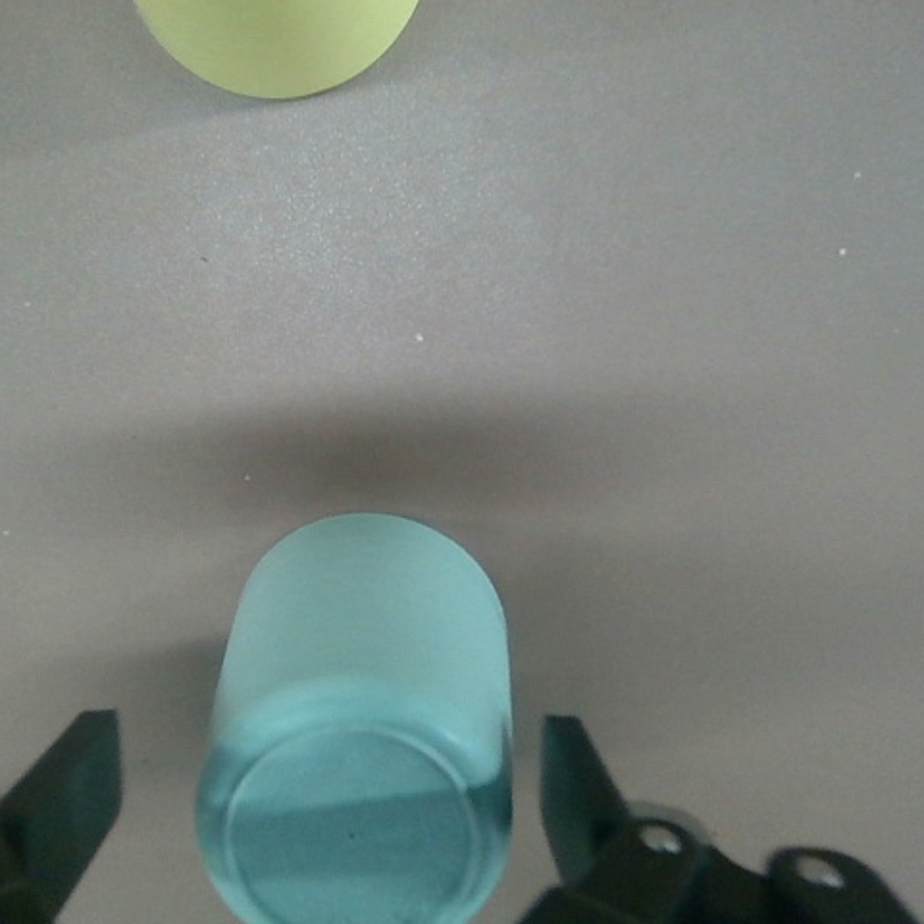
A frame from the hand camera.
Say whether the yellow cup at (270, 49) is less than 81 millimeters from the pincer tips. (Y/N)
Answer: N.
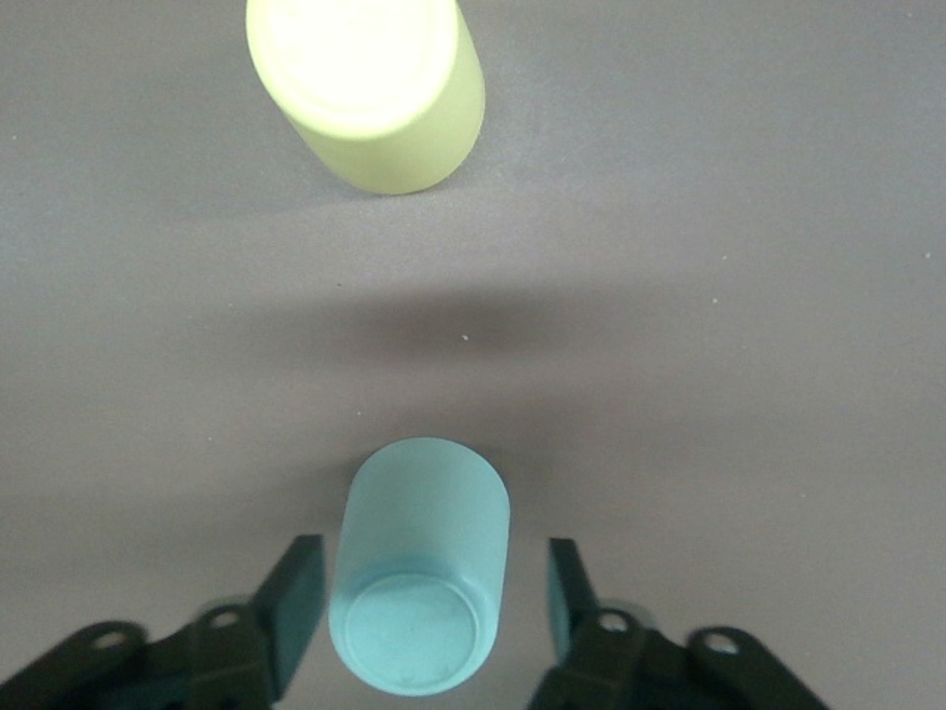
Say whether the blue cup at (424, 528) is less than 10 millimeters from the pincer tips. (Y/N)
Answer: N.
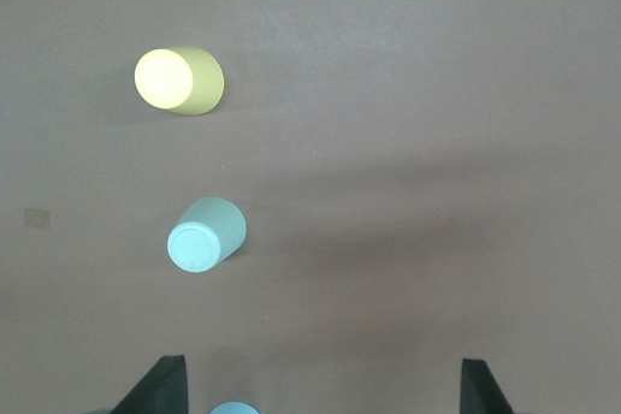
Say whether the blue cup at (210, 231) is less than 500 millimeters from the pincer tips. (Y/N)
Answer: Y.
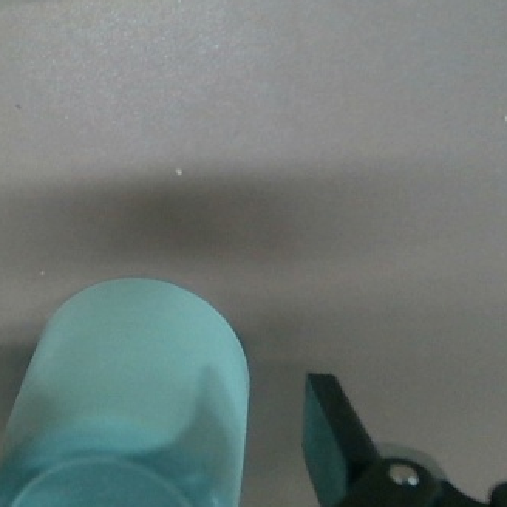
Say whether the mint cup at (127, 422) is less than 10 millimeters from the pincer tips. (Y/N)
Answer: N.
